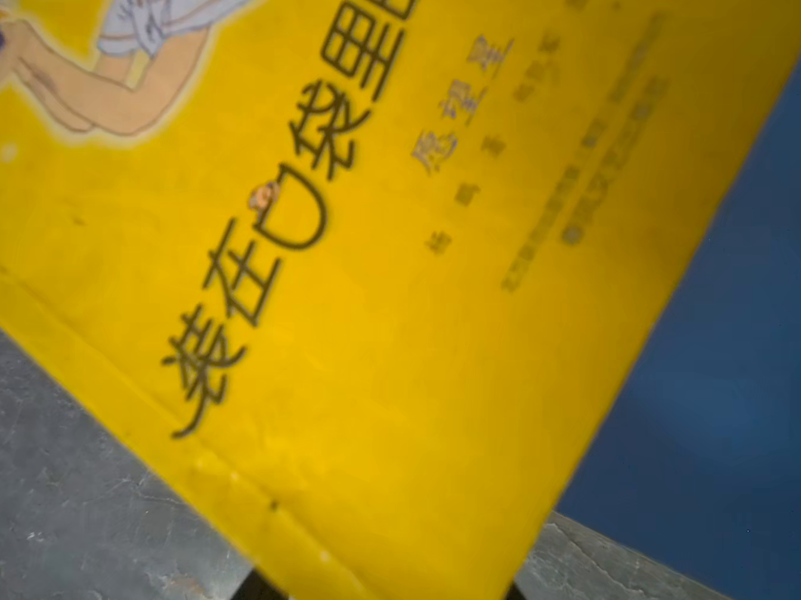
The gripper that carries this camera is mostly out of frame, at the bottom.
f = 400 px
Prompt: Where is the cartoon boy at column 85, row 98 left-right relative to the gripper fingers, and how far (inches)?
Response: 2.3 to the left

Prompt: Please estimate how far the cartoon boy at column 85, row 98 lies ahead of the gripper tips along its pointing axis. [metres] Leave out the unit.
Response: 0.030

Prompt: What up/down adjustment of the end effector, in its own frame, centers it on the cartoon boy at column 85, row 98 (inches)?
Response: 3.7 up

